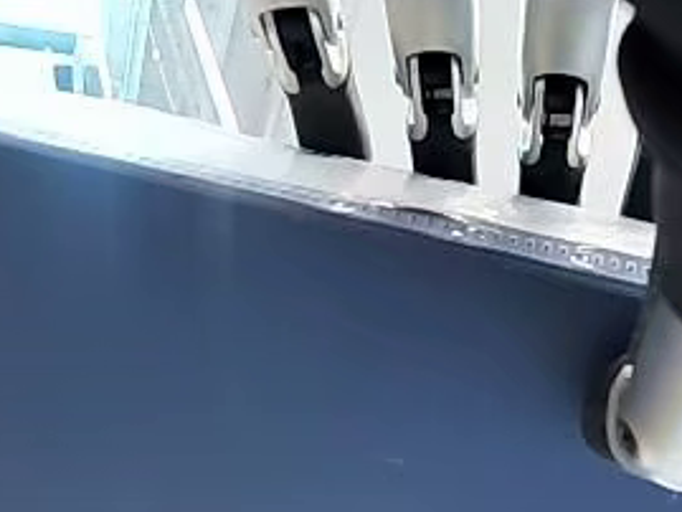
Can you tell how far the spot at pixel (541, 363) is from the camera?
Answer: That's 13.1 centimetres.
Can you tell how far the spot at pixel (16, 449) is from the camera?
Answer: That's 17.1 centimetres.
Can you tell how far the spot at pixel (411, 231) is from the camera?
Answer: That's 13.1 centimetres.
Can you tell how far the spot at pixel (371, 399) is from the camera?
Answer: That's 14.4 centimetres.
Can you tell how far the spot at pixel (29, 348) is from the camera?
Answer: That's 16.0 centimetres.
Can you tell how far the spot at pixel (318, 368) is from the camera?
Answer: That's 14.4 centimetres.
